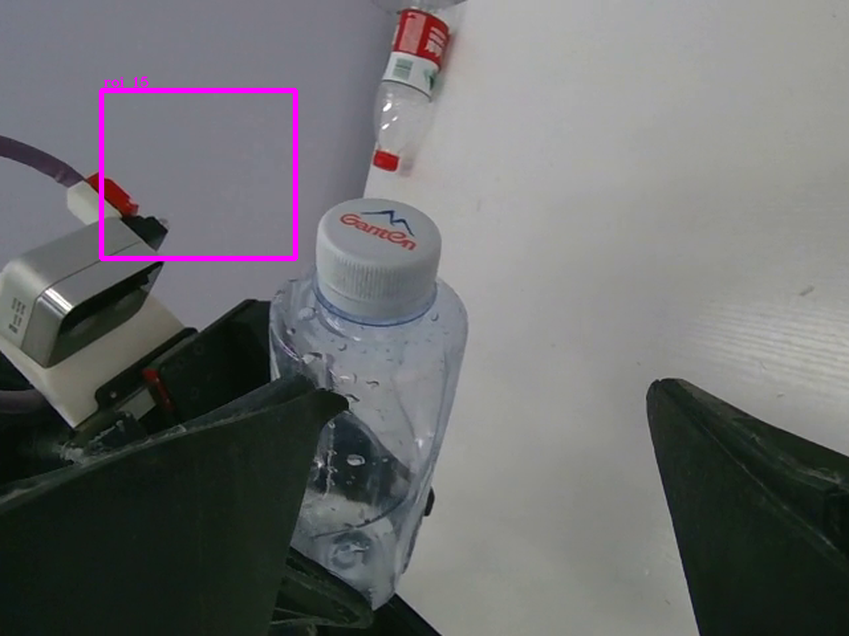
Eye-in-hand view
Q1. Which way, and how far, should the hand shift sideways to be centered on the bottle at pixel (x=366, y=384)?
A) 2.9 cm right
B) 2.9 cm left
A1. B) 2.9 cm left

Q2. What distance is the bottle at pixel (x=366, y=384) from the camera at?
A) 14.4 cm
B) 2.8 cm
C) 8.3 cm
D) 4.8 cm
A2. A) 14.4 cm

